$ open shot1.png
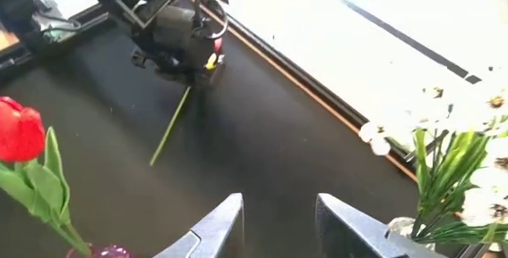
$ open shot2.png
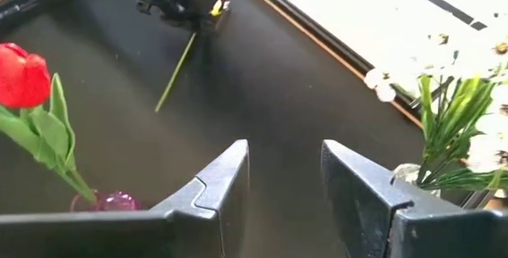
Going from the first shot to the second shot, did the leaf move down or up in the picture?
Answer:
Up.
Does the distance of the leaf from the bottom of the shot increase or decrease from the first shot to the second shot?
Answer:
Increase.
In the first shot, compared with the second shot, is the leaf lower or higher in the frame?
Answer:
Lower.
